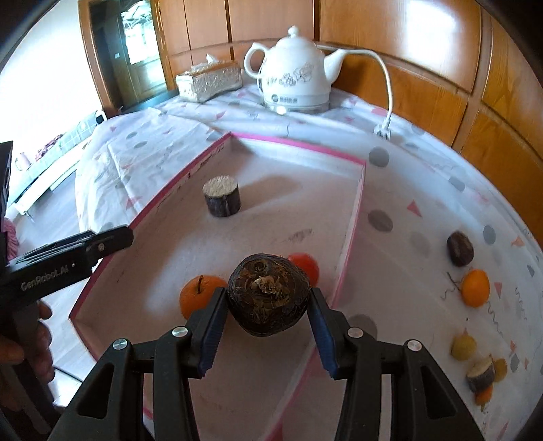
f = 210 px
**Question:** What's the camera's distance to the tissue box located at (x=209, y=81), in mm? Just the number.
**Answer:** 435

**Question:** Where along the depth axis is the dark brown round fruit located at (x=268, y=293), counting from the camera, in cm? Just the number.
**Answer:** 10.0

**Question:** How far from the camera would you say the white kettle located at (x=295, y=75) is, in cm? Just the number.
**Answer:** 29.5

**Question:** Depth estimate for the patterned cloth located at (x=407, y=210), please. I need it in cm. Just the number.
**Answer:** 20.4

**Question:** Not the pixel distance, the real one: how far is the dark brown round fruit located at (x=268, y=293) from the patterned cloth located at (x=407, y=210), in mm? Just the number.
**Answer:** 203

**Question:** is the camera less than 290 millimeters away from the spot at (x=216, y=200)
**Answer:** yes

